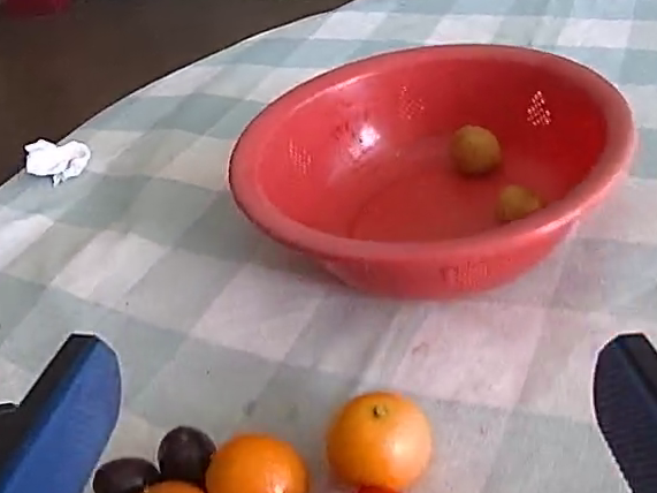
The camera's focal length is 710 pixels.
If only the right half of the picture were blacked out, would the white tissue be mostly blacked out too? no
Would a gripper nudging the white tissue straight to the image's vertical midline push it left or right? right
